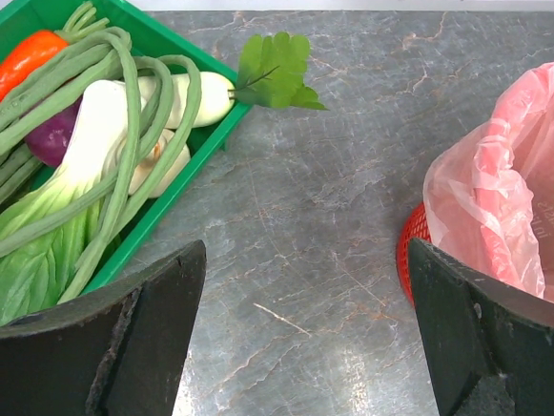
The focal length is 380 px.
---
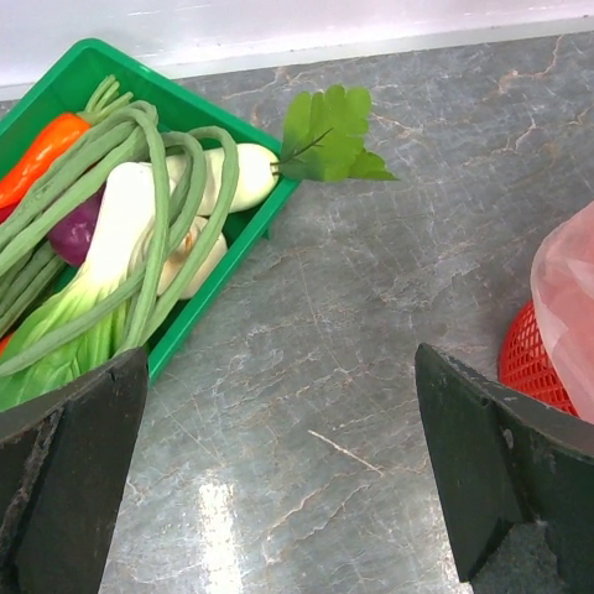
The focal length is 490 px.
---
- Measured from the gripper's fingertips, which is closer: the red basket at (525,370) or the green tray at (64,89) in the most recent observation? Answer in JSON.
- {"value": "red basket"}
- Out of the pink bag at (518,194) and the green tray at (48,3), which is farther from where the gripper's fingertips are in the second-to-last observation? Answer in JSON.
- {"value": "green tray"}
